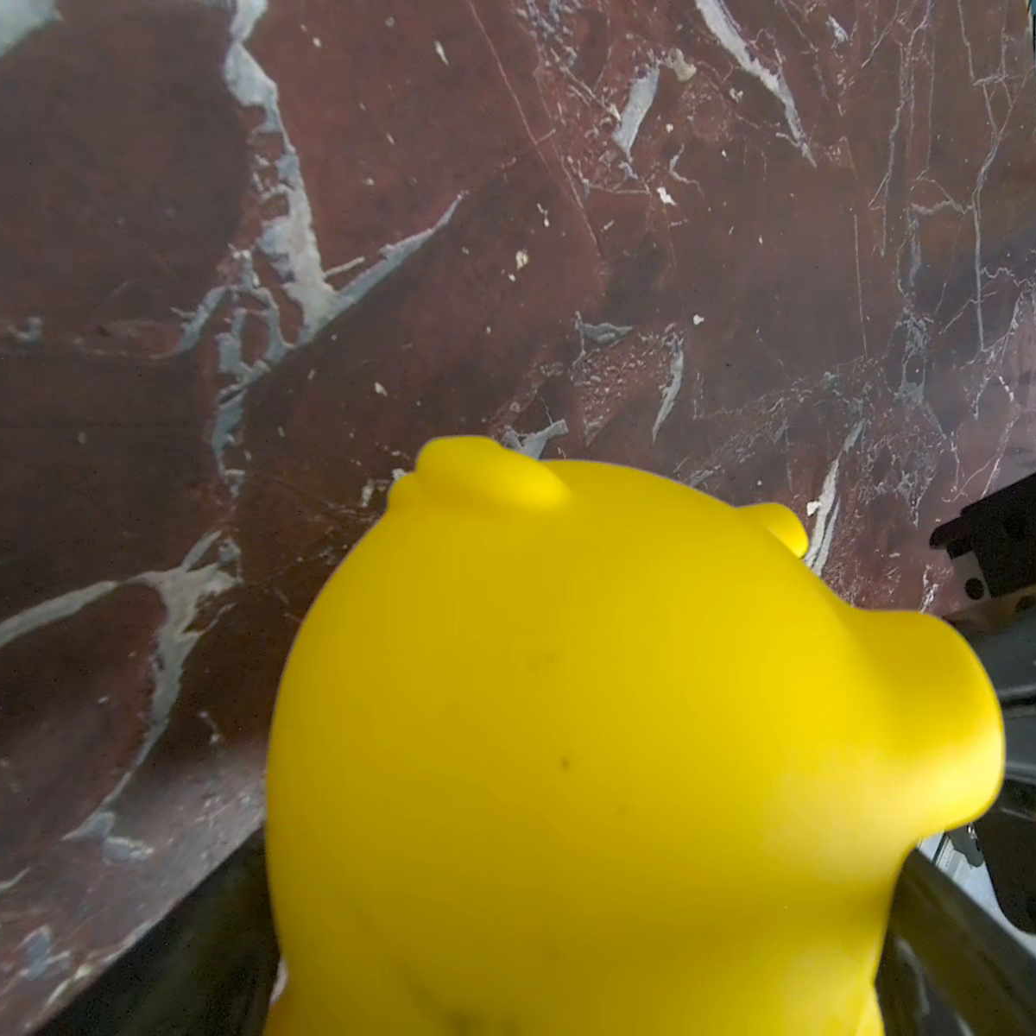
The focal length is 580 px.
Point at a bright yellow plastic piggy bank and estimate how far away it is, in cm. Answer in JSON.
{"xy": [618, 764], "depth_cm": 6.7}
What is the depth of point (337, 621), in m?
0.079
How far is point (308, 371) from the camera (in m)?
0.139
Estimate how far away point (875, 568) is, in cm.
29.7
